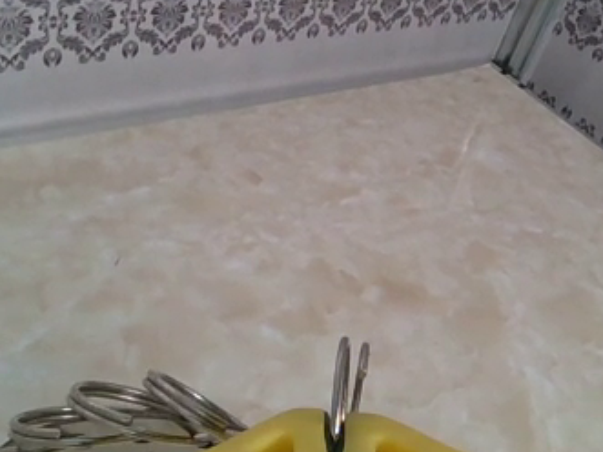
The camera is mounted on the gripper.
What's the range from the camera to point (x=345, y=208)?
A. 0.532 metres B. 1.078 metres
A
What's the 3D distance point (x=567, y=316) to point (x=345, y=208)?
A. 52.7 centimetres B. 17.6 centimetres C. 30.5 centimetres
B
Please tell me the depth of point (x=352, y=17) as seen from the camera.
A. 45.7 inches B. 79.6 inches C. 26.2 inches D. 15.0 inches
C
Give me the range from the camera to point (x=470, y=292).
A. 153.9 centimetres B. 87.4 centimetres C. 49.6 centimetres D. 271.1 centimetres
C
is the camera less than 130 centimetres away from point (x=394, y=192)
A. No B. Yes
B
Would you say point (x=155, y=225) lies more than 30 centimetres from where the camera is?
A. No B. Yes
B
